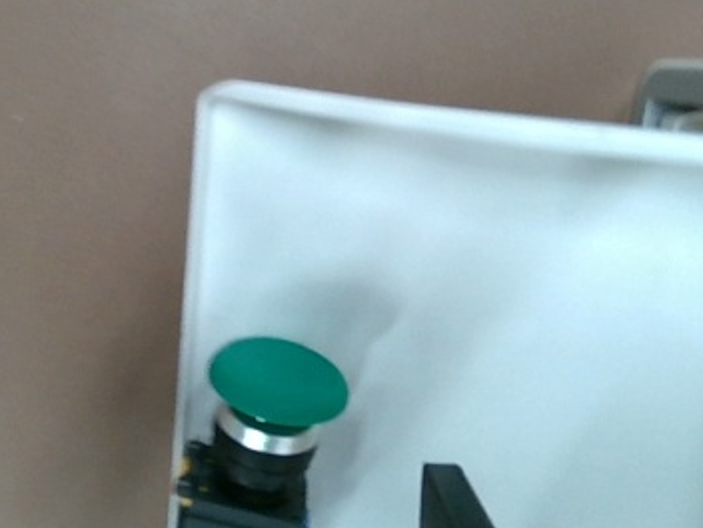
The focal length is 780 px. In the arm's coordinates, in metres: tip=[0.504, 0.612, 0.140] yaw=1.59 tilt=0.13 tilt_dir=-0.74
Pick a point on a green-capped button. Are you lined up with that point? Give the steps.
Green-capped button: at (272, 379)
Where the gripper would land: (223, 397)
Offset right in the image: about 0.013 m
Offset up in the image: about 0.003 m
Image right, in the arm's axes = (cos(yaw), sin(yaw)) = (cos(1.59), sin(1.59)) = (-0.019, 1.000)
Image up, in the arm's axes = (-sin(yaw), cos(yaw)) = (-1.000, -0.019)
Move = offset right * image right + offset up * image up = 0.013 * (-0.019, 1.000) + 0.003 * (-1.000, -0.019) = (-0.003, 0.013) m
Goal = tip + move = (0.504, 0.612) + (-0.003, 0.013) = (0.501, 0.625) m
Distance to move = sqrt((-0.003)^2 + 0.013^2) = 0.013 m
Lined up (within 0.02 m)? 0.013 < 0.02, so yes
